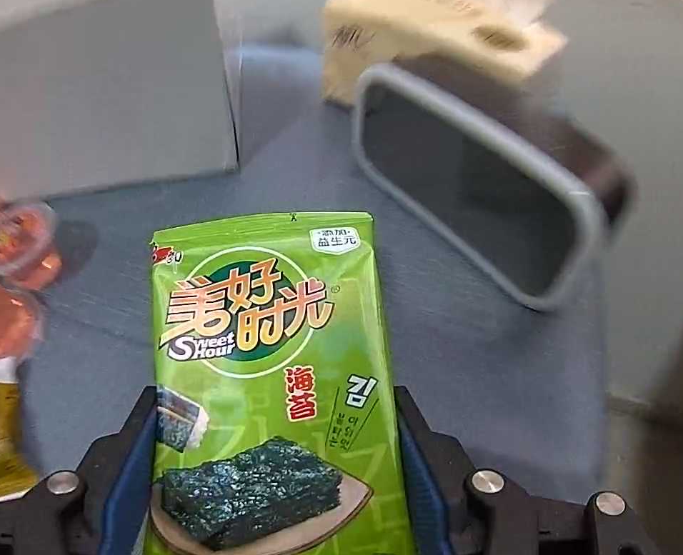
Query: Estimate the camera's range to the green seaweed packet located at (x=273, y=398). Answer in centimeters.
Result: 10.6
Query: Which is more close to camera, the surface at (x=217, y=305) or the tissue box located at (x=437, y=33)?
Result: surface at (x=217, y=305)
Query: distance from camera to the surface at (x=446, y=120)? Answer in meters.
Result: 0.173
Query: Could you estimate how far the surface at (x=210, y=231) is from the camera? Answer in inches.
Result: 5.4
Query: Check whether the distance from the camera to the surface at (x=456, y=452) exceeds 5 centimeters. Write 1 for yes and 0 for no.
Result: 1
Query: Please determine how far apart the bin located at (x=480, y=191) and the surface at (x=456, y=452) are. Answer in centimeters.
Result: 12.0
